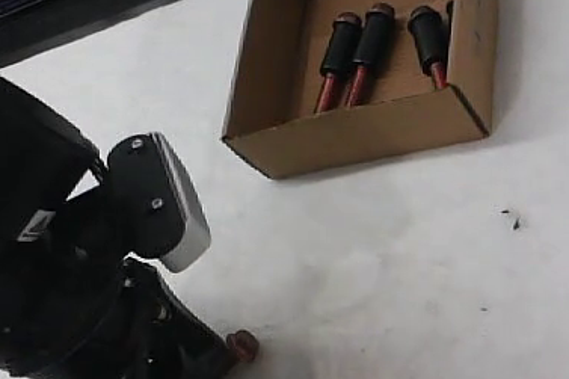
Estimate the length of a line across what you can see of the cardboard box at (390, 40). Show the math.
Real size ≈ 15.7 cm
Endpoints: (243, 40), (495, 40)
Size in the image = 495 - 243 = 252 px
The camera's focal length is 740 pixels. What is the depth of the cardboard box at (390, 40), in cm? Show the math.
Depth = focal length * real size / size in the image = 740 * 15.7 / 252 = 46.1 cm
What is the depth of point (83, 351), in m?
0.32
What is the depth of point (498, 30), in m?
0.44
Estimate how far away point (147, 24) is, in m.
0.64
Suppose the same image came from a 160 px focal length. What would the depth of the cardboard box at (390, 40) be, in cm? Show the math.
Depth = focal length * real size / size in the image = 160 * 15.7 / 252 = 10.0 cm
